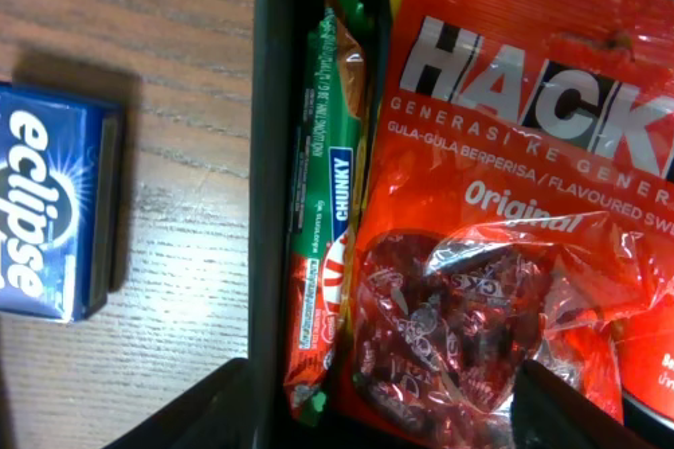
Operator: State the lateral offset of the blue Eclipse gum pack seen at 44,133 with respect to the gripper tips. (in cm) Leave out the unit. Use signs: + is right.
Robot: -10.4
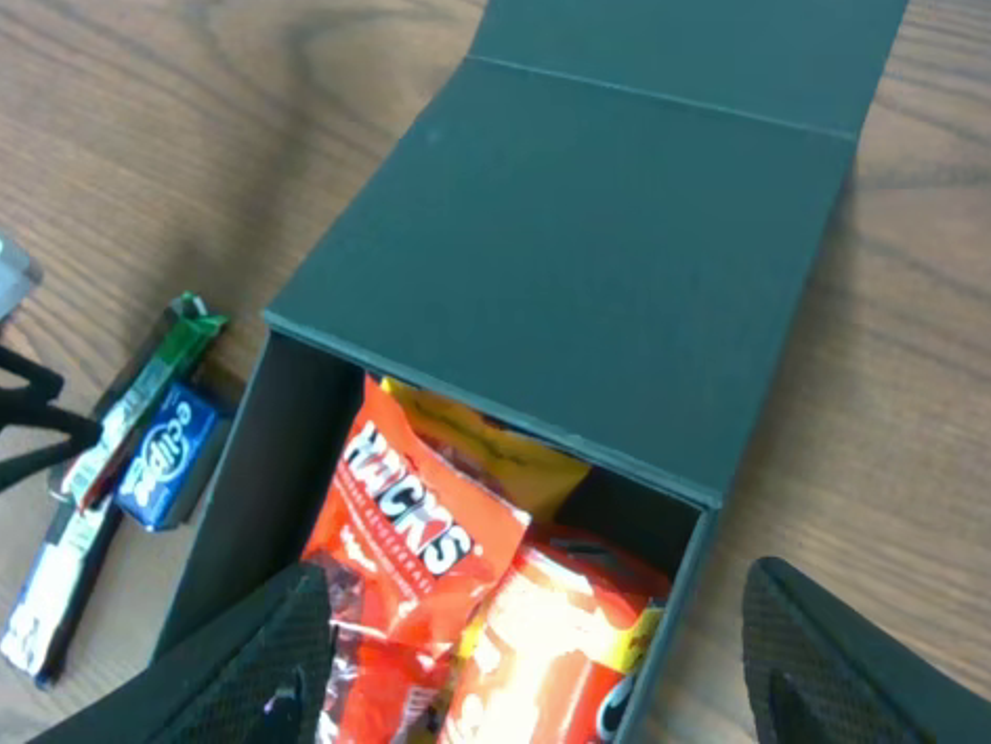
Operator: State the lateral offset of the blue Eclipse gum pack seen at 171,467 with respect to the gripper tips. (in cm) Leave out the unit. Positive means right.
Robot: -19.5
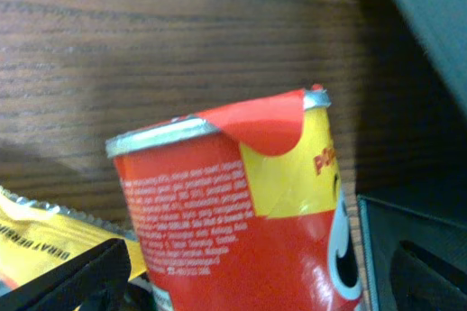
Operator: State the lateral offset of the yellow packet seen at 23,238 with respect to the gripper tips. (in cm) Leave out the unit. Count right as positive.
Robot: -7.5
